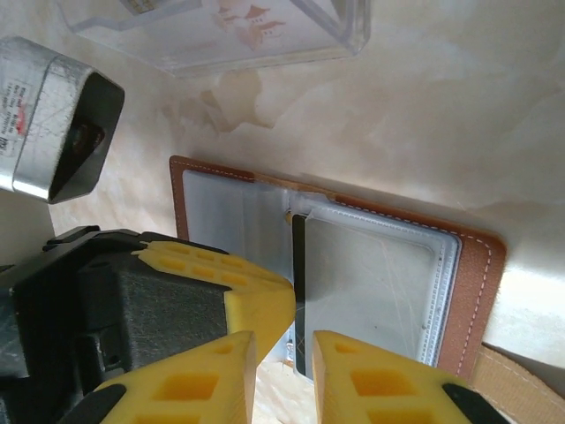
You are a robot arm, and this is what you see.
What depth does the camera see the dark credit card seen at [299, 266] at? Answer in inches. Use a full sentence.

From the lens, the dark credit card seen at [299, 266] is about 5.8 inches away.

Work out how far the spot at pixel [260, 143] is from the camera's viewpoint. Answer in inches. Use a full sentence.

The spot at pixel [260, 143] is at a depth of 6.0 inches.

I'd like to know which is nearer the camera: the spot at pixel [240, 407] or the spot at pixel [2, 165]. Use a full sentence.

Comparing how far the spot at pixel [240, 407] and the spot at pixel [2, 165] are from the camera, the nearer is the spot at pixel [240, 407].

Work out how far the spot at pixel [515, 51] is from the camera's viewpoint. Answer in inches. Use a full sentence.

The range from the camera to the spot at pixel [515, 51] is 3.4 inches.

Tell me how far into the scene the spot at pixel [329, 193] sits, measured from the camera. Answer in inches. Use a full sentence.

Measured from the camera, the spot at pixel [329, 193] is 5.4 inches away.

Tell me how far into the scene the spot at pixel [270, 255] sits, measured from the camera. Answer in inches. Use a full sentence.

In this image, the depth of the spot at pixel [270, 255] is roughly 6.5 inches.

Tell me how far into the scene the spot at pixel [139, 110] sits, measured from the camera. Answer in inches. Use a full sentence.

The depth of the spot at pixel [139, 110] is 8.1 inches.

